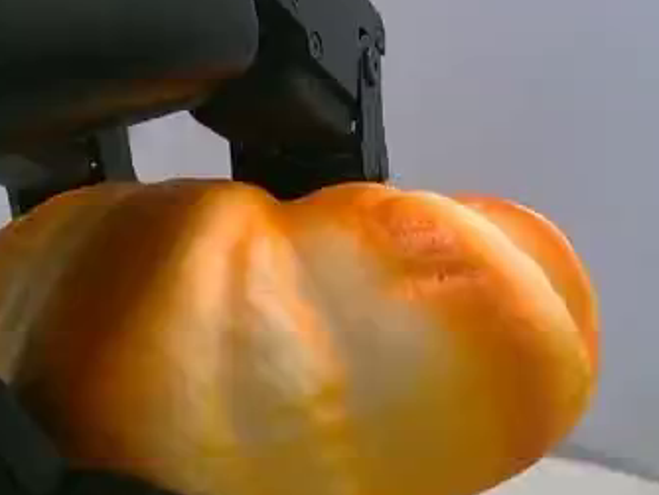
real distance the spot at pixel (521,158) to the spot at pixel (474,107) ... 0.038 metres.
lens-to-spot at pixel (557,135) distance ... 0.428 metres.
camera-to-spot at pixel (604,152) distance ... 0.429 metres.
Distance (the spot at pixel (446,12), the spot at pixel (650,28)) ... 0.102 metres.
